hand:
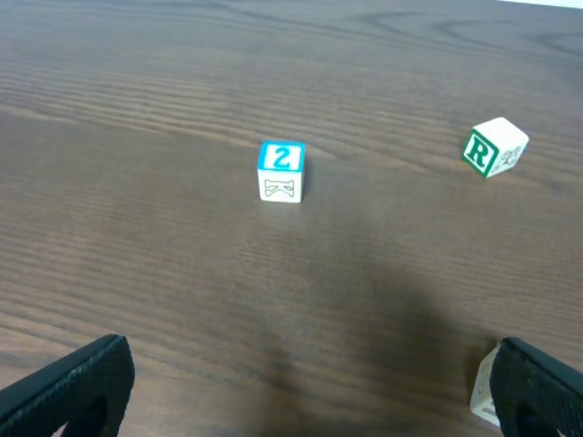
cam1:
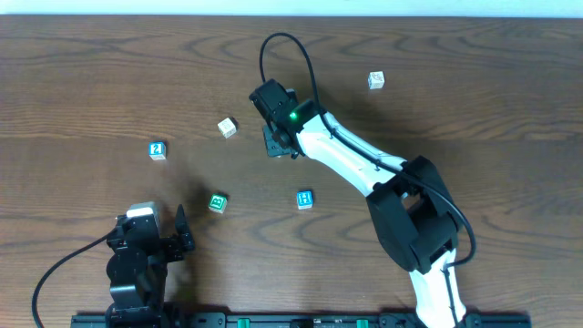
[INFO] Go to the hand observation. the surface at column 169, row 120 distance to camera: 33.7 cm
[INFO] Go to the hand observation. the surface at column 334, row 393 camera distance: 20.0 cm
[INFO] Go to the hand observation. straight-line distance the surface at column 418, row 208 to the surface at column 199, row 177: 16.1 cm
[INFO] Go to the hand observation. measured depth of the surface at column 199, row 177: 29.6 cm
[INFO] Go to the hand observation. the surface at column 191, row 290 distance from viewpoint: 23.7 cm
